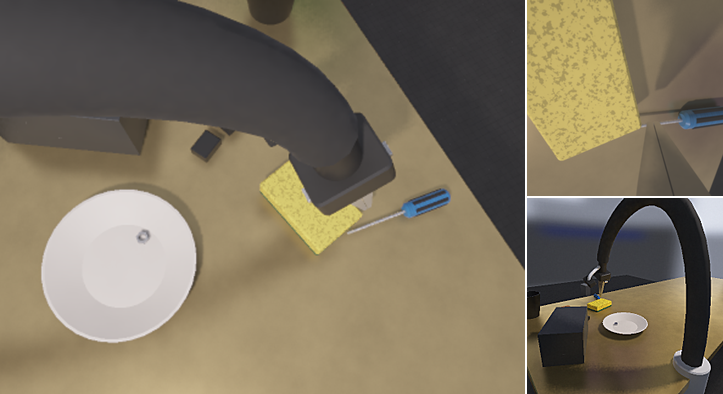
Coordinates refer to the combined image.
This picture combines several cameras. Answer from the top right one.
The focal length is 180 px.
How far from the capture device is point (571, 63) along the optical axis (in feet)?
0.33

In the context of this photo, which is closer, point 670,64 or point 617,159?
point 670,64

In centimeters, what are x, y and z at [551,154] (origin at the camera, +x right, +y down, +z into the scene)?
(-6.7, 5.1, 16.0)

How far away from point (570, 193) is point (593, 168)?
0.131 ft

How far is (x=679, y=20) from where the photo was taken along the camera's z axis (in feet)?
0.46

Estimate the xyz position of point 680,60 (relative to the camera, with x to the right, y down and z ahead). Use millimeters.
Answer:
(49, -33, 157)

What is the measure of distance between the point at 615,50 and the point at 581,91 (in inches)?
1.28

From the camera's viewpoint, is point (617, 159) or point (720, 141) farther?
point (720, 141)

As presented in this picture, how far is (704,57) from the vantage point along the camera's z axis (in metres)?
0.16

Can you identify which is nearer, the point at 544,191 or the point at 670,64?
the point at 670,64

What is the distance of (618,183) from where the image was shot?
8.33 inches

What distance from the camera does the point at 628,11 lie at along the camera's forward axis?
124mm

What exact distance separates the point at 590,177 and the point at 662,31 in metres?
0.16

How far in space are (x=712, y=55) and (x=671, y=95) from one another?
52mm

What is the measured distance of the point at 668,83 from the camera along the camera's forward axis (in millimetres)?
165

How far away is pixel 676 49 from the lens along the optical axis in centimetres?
15.1

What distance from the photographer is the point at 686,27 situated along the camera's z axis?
0.14m
